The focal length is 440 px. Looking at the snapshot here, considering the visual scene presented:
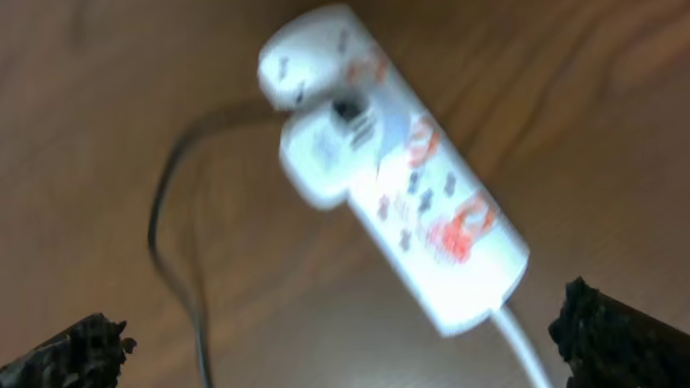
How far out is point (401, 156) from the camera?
26.1 centimetres

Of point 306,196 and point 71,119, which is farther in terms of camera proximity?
point 71,119

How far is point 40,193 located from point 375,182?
263 millimetres

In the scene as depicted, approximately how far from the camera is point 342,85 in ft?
0.864

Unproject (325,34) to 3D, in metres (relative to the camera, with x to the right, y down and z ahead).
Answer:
(-0.012, -0.098, 0.268)

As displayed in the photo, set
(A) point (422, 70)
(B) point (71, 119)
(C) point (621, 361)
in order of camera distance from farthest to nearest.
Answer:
1. (B) point (71, 119)
2. (A) point (422, 70)
3. (C) point (621, 361)

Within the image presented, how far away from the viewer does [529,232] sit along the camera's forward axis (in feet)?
0.911

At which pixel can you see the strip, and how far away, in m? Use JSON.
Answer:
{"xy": [421, 211], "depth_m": 0.261}

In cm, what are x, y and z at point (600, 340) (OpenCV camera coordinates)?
(4.5, 2.6, 8.2)

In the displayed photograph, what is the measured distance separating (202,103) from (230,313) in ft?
0.491

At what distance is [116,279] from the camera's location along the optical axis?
320 millimetres

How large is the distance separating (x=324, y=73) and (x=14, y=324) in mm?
309

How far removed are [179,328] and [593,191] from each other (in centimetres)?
28.7

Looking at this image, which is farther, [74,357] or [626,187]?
[626,187]

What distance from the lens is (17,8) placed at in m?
0.333

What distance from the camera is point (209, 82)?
0.310m

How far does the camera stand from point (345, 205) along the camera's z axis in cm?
29.5

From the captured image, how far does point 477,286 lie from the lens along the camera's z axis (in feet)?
0.839
